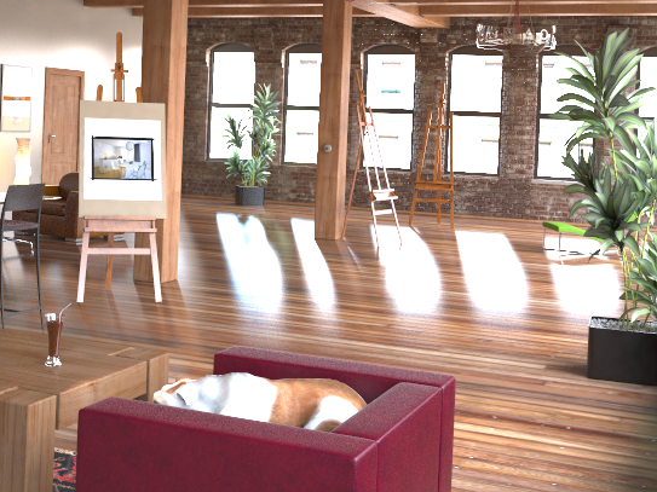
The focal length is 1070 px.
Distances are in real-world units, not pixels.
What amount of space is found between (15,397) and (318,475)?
3.60 feet

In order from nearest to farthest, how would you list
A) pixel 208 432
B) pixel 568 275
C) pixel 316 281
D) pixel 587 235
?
pixel 208 432 < pixel 587 235 < pixel 316 281 < pixel 568 275

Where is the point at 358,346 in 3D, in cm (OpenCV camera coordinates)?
(19, 65, 718)

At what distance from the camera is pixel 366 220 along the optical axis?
16361 mm

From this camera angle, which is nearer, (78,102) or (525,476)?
(525,476)

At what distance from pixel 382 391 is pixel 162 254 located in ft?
19.1

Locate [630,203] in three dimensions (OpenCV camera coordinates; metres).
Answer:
(1.75, -0.25, 6.38)

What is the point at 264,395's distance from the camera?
351 cm

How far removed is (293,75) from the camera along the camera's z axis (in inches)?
741

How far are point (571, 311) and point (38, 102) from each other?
362 inches

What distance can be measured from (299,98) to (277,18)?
1.46m

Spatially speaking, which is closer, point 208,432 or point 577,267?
point 208,432

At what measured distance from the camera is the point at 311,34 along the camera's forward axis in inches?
724

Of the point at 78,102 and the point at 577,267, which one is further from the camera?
the point at 78,102

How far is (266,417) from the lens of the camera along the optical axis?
11.5 ft

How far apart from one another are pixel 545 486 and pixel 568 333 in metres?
3.56

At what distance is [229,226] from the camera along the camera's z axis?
1451cm

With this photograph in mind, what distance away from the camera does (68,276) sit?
31.2ft

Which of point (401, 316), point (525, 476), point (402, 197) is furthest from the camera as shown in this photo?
point (402, 197)

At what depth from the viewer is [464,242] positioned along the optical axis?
45.7ft

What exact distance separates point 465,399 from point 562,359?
1391 mm

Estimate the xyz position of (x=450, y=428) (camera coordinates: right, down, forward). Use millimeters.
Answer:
(416, 623, 3822)

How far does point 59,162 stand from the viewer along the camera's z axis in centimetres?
1599
